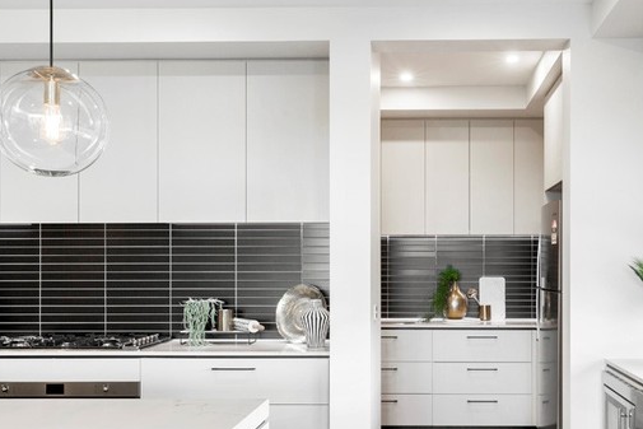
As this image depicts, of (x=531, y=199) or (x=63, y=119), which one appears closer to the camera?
(x=63, y=119)

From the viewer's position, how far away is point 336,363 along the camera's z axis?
3.47m

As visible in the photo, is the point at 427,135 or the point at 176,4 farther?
the point at 427,135

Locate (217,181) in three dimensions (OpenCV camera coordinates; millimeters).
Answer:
(-548, -170, 3954)

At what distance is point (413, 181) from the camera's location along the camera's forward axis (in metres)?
5.48

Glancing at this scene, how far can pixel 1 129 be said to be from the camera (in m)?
2.22

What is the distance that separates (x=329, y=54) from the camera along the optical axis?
12.1 ft

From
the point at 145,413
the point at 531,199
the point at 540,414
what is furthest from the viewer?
the point at 531,199

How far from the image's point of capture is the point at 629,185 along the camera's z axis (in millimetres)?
3292

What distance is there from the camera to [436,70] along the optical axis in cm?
477

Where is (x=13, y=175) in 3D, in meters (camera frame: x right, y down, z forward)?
(-1.63, -0.20, 4.09)

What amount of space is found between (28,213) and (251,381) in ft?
5.09

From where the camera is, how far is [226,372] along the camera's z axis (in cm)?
359

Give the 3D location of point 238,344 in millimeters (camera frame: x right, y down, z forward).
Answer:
(-467, 753, 4137)

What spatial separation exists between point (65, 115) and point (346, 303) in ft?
5.59

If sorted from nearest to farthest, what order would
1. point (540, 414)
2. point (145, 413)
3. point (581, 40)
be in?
point (145, 413), point (581, 40), point (540, 414)

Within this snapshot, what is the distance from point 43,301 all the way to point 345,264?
1.99 m

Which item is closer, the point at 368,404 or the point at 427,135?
the point at 368,404

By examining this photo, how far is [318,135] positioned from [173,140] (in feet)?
2.56

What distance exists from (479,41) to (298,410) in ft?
6.68

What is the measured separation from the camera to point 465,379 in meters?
4.95

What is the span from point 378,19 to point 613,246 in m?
1.58

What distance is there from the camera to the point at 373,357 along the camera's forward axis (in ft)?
12.0
